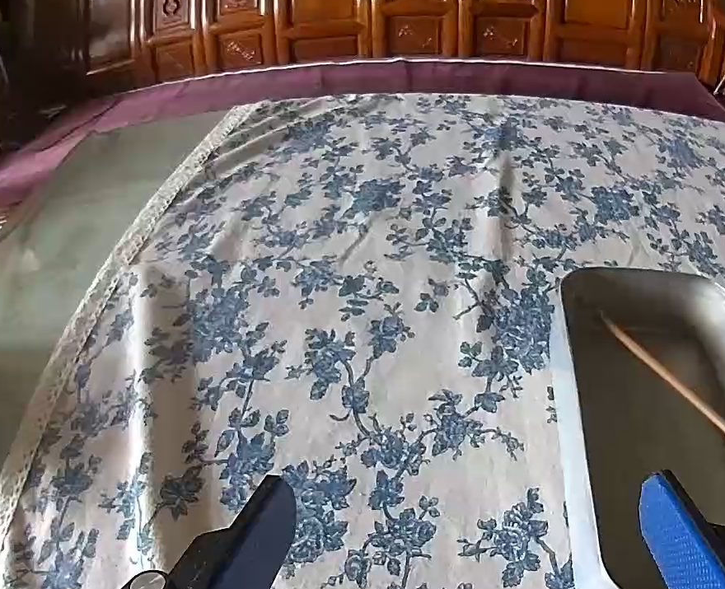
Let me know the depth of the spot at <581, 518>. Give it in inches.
7.6 in
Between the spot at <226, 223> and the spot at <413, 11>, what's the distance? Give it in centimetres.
98.3 cm
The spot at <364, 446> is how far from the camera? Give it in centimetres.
28.4 cm
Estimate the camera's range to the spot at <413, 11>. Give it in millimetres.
1166 mm
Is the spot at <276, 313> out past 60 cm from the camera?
No
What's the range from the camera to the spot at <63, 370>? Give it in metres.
0.360 m
